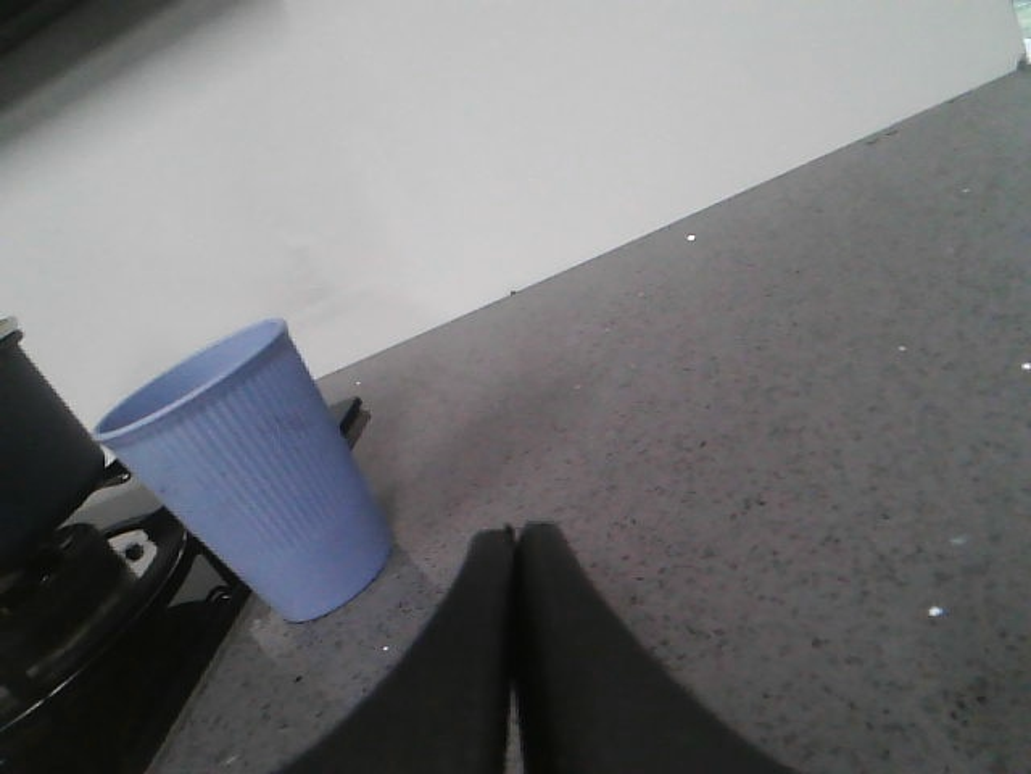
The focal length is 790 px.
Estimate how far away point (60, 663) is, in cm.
36.1
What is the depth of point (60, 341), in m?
0.68
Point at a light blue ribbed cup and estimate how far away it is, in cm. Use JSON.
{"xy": [231, 436], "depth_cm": 28.0}
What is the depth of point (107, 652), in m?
0.36
